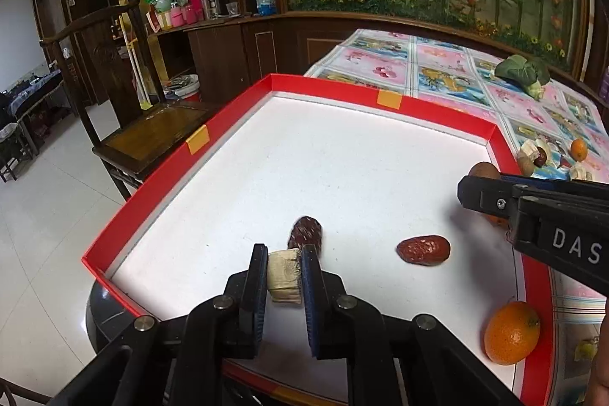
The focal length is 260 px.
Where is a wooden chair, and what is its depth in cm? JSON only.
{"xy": [139, 135], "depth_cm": 83.8}
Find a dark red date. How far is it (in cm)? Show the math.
Pixel: (307, 232)
Edge pixels: (290, 231), (322, 237)
Size in the image = √((322 - 290)² + (237 - 231)²) = 33 px
Physical size ≈ 1.8 cm
Depth = focal length · physical size / size in the image = 260 · 1.8 / 33 = 14.2 cm
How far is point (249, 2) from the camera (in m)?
1.244
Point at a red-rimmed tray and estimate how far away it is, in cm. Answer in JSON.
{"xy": [199, 144], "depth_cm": 19.6}
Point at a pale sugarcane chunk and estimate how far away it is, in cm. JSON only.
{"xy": [283, 277], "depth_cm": 10.5}
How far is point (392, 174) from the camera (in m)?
0.189
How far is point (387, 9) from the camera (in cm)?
105.2
